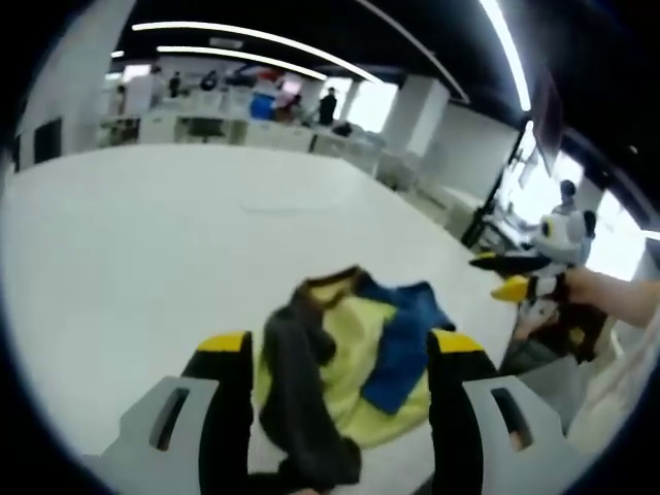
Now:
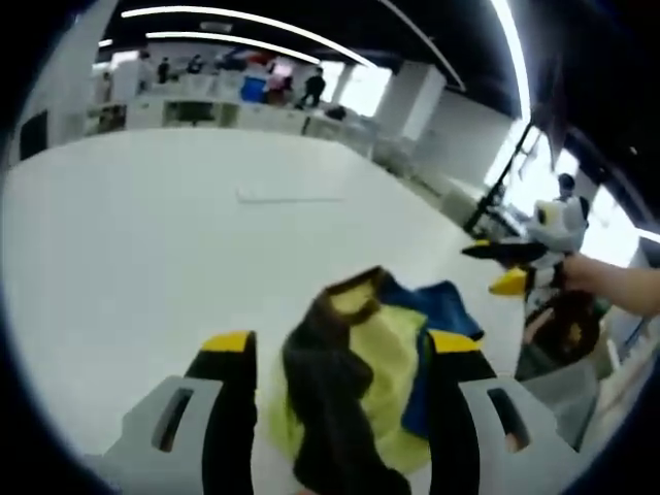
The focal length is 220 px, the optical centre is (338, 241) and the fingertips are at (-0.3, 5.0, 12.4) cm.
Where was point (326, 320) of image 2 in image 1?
[304, 303]
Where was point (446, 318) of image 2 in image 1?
[415, 310]
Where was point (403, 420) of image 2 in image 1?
[362, 390]
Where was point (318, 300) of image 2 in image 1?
[299, 289]
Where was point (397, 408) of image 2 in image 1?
[355, 378]
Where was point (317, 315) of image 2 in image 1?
[297, 300]
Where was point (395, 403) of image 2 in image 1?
[353, 373]
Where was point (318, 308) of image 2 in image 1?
[298, 295]
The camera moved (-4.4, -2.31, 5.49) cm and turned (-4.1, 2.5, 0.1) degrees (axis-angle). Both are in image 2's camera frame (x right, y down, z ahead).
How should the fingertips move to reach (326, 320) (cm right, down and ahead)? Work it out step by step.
Match in image 1: (304, 303)
Lens distortion: small
Corrected for the turn = (304, 303) rotated by (4.1, -2.5, -0.1) degrees = (295, 287)
Shift in y = 287 − 320 = -33 px
Pixels from centre = 287 − 241 = 46 px
Depth = (focal length × move down − pixels from centre × move ahead) / shift = (220 × (-2.31) − 46 × 5.49) / (-33) = (-508.2 − 252.54) / (-33) = -760.74 / (-33) = 23.1 cm
Right of the camera ≈ -1.3 cm
Down from the camera ≈ 8.6 cm
Offset = (right, down, depth) − fingertips = (-1.3, 8.6, 23.1) − (-0.3, 5.0, 12.4) = (-1.0, 3.6, 10.7) cm
Would the fingertips close on that exact spot? no
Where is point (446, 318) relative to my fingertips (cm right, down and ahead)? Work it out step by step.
Match in image 1: (415, 310)
Lens distortion: too large to triangulate
Depth ≈ 25.8 cm
Right of the camera ≈ 14.5 cm
Down from the camera ≈ 10.3 cm
Offset = (right, down, depth) − fingertips = (14.5, 10.3, 25.8) − (-0.3, 5.0, 12.4) = (14.8, 5.3, 13.4) cm
Would the fingertips close on that exact spot? no
